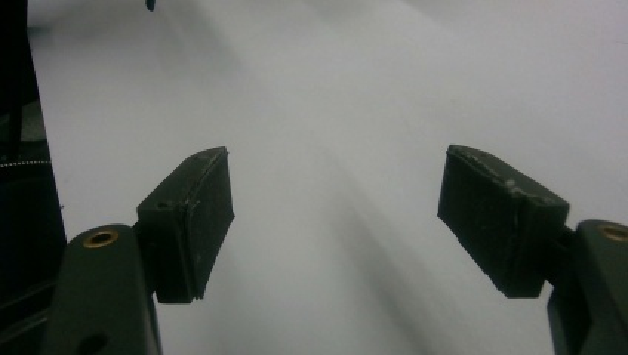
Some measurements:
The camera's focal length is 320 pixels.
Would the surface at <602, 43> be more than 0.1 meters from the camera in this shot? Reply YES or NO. YES
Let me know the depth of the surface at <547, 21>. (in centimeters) 21.7 centimeters
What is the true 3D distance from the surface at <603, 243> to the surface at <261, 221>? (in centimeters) 13.8 centimeters
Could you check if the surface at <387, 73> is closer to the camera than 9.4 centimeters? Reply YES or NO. NO
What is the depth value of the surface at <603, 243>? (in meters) 0.062 meters
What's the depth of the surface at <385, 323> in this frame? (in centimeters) 13.7 centimeters
